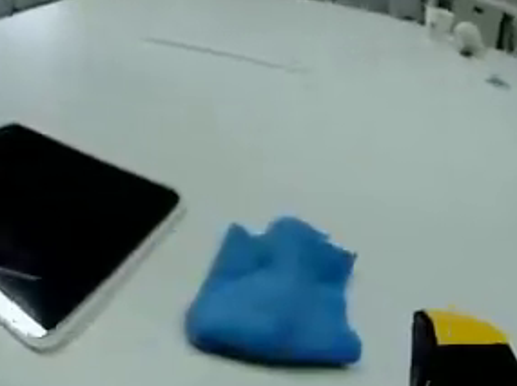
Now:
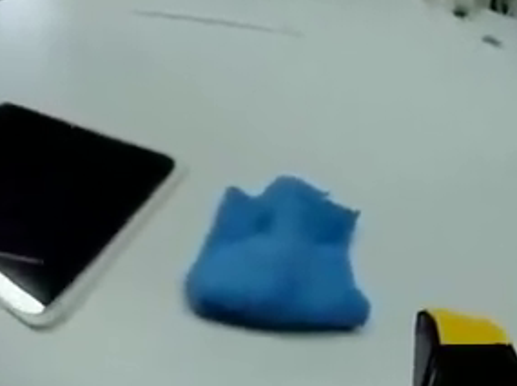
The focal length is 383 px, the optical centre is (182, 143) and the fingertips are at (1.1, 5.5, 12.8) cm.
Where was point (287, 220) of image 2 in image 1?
[286, 260]
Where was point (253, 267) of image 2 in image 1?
[252, 304]
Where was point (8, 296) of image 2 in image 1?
[11, 318]
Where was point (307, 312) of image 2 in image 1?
[302, 350]
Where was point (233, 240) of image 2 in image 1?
[234, 276]
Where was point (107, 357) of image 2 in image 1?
[108, 383]
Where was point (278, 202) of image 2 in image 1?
[279, 242]
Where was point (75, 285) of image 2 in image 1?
[78, 311]
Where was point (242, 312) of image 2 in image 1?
[239, 347]
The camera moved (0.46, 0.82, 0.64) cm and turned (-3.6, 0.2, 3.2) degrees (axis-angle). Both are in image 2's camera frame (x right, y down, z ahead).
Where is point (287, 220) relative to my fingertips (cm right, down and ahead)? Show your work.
In image 1: (286, 260)
Lens distortion: small
Corrected for the turn = (286, 260) rotated by (3.6, -0.2, -3.2) degrees = (288, 228)
Shift in y = 228 - 220 = 8 px, too small to triangulate
Depth ~ 21.6 cm
Right of the camera ~ 6.1 cm
Down from the camera ~ 4.6 cm
From the fingertips = (right, down, depth) - fingertips = (6.1, 4.6, 21.6) - (1.1, 5.5, 12.8) = (5.0, -0.9, 8.8) cm
Would closing now pinch that exact spot? no
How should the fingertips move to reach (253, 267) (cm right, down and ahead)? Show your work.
In image 1: (252, 304)
Lens distortion: too large to triangulate
Depth ~ 19.1 cm
Right of the camera ~ 3.7 cm
Down from the camera ~ 6.5 cm
From the fingertips = (right, down, depth) - fingertips = (3.7, 6.5, 19.1) - (1.1, 5.5, 12.8) = (2.6, 1.0, 6.3) cm
Would closing now pinch that exact spot? no
